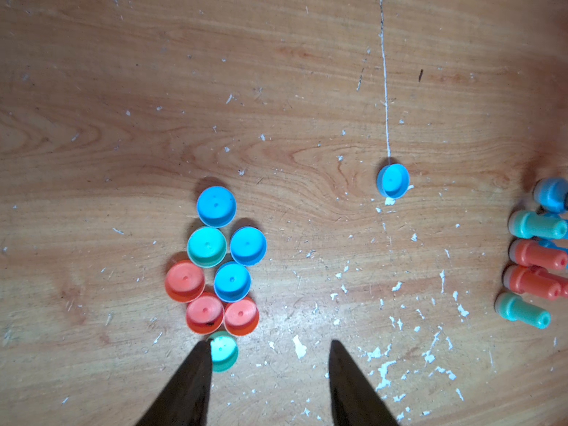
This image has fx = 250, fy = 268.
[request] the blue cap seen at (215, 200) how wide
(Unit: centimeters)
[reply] 2.7cm
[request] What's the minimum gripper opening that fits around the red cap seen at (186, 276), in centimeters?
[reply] Looks like 2.7cm.
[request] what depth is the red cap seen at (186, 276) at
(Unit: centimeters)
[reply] About 17.3cm.
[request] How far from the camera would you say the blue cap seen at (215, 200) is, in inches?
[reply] Approximately 6.8in.
